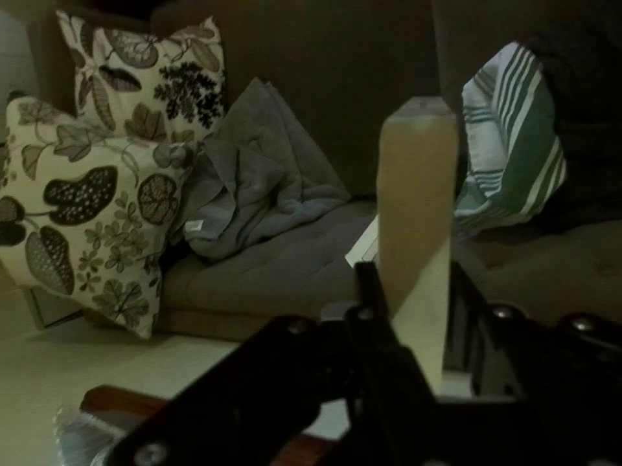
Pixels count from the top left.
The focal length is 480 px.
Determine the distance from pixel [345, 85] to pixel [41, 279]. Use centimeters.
approximately 73.5 centimeters
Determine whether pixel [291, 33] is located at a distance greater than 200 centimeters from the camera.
no
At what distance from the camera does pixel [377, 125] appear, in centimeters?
approximately 105.2 centimeters
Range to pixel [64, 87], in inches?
approximately 42.9 inches
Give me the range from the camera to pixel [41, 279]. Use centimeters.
approximately 91.4 centimeters
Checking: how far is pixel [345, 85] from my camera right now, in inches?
approximately 41.8 inches
